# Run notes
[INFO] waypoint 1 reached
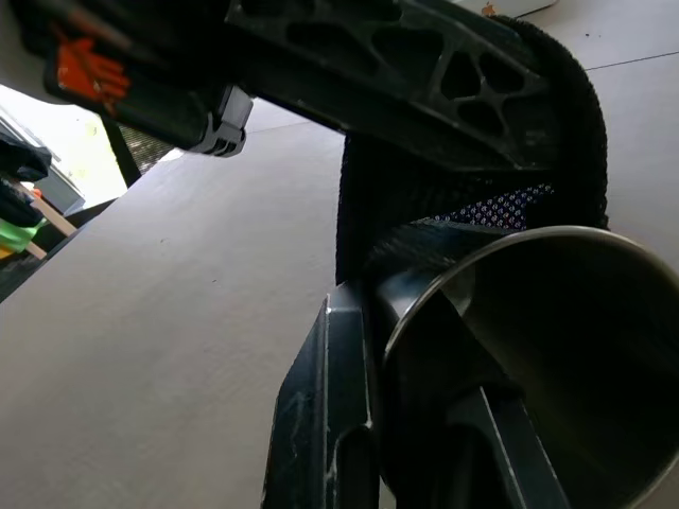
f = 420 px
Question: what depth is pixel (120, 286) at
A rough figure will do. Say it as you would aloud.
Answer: thirteen inches

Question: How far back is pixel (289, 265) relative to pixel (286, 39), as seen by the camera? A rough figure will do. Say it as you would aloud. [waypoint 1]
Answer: six inches

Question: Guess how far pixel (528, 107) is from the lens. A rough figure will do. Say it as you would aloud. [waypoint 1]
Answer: three inches

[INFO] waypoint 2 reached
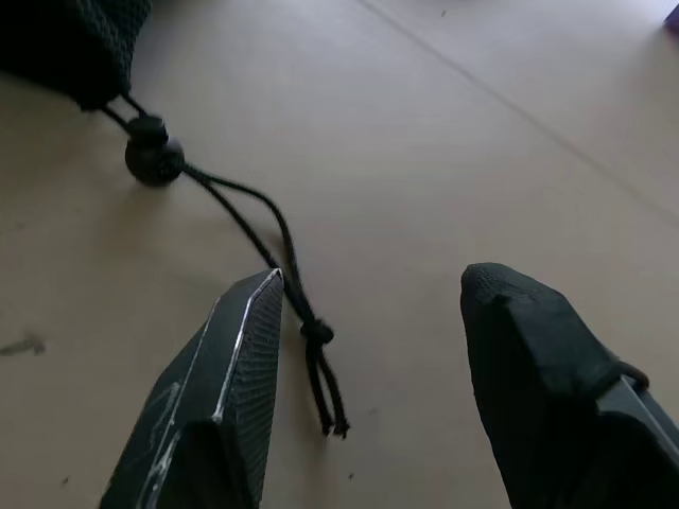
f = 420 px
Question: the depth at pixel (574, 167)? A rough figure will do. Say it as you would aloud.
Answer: eight inches

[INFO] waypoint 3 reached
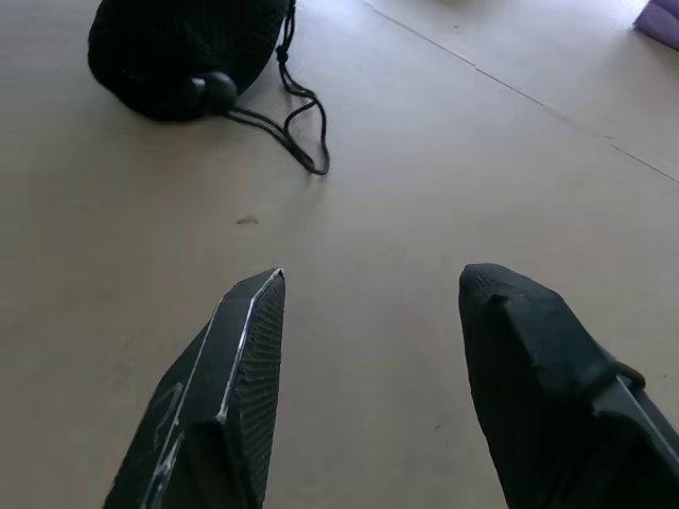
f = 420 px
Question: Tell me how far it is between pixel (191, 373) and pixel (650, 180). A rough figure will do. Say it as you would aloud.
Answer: eleven inches

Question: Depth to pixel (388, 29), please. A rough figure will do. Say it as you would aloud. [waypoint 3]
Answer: twelve inches

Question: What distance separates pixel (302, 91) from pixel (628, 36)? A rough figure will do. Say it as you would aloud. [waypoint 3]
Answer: fourteen inches

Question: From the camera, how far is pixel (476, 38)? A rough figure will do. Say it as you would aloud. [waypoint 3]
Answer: thirteen inches

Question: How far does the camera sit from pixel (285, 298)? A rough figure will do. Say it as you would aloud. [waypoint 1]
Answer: eight inches

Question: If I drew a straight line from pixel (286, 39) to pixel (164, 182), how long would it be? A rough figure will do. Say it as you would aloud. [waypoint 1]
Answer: eighteen inches

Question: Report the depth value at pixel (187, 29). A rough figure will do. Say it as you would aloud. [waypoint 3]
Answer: seven inches

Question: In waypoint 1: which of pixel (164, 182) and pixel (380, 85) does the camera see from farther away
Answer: pixel (164, 182)

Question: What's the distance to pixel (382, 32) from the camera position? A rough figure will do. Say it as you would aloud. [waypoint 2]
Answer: nine inches

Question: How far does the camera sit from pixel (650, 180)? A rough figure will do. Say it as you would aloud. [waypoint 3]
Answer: nine inches

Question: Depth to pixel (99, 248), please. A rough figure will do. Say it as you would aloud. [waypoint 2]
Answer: five inches

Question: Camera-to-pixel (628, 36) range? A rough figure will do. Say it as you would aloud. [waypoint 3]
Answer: fifteen inches

